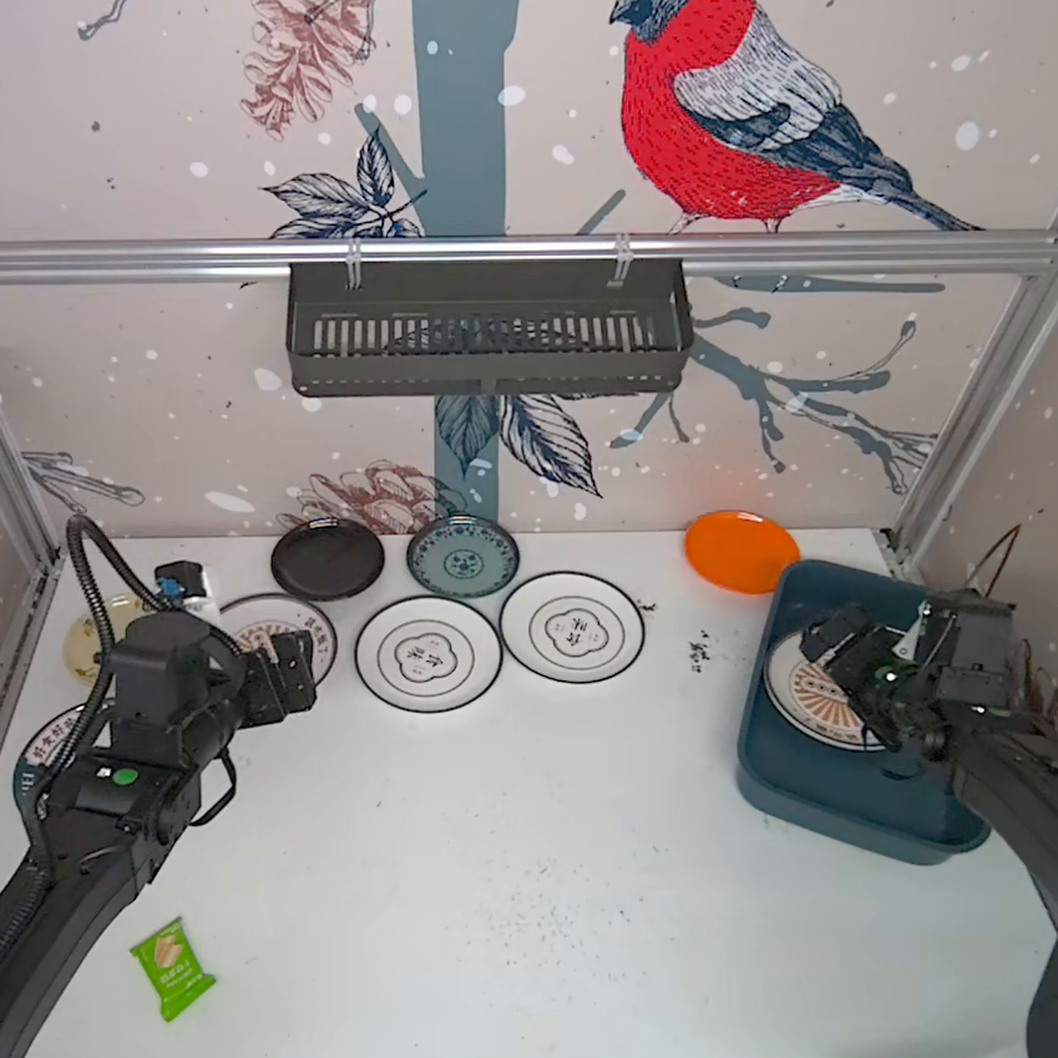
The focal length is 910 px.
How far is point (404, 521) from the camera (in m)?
1.249
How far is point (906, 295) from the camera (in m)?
1.003
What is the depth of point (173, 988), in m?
0.844
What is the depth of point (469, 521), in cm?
122.7
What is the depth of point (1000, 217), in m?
0.931
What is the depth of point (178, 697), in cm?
62.4
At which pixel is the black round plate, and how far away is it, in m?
(322, 558), 1.222 m
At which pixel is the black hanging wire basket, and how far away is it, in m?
(495, 327), 1.063 m
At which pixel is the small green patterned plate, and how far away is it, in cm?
(449, 557), 120.2 cm
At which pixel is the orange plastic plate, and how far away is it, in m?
(743, 552), 1.204 m
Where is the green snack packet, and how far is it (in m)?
(168, 957), 0.861 m
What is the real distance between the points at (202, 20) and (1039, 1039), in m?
0.980
